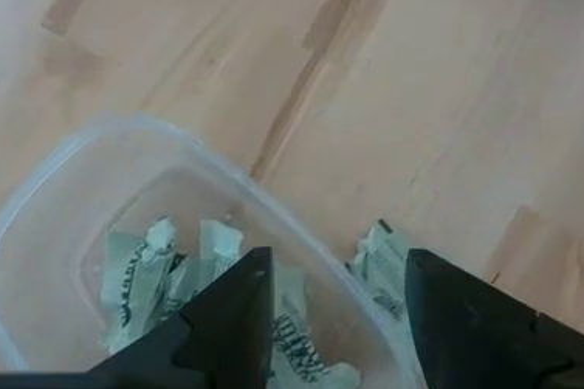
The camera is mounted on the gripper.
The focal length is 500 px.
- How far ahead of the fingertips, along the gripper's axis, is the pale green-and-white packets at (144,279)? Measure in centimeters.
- That'd be 6.0 centimeters.
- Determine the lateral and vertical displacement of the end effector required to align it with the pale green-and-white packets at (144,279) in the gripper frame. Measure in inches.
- You'd move 2.5 inches left and 1.5 inches down.
